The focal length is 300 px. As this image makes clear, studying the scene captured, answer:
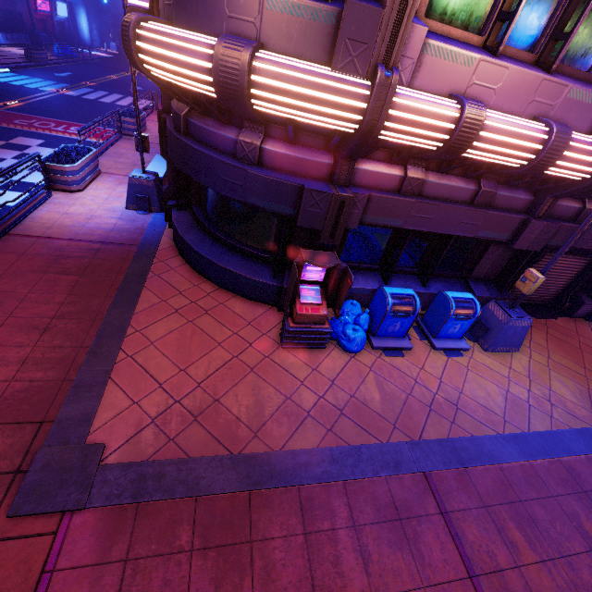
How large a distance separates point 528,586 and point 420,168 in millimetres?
6806

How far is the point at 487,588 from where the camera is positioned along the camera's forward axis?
12.5 feet

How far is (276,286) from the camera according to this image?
6836 millimetres

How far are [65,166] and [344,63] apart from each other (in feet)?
29.9

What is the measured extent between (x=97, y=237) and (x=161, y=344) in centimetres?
436

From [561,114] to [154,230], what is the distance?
9.77m

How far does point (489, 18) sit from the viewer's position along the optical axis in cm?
489

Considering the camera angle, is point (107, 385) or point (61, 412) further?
point (107, 385)

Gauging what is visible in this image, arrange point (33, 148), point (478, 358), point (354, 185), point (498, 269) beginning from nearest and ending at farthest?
point (354, 185)
point (478, 358)
point (498, 269)
point (33, 148)

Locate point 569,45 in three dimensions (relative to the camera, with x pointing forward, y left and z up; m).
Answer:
(5.40, -4.99, 4.56)

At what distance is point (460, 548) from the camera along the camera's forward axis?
13.4ft

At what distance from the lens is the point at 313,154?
5594 millimetres

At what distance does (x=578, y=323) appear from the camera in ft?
31.5

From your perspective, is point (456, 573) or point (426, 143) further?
point (426, 143)

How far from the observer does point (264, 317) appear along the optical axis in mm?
6832

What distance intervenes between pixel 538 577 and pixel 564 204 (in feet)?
24.6

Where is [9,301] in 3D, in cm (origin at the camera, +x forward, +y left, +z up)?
(576, 557, -10)

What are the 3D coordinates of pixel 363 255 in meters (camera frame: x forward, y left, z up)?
(7.70, -1.74, 1.05)

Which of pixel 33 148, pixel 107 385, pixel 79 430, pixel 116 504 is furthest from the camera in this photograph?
pixel 33 148

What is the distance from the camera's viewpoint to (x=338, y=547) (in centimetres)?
382

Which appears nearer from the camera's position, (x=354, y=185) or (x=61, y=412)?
(x=61, y=412)

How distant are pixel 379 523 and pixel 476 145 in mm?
6116

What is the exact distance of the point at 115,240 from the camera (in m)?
7.98
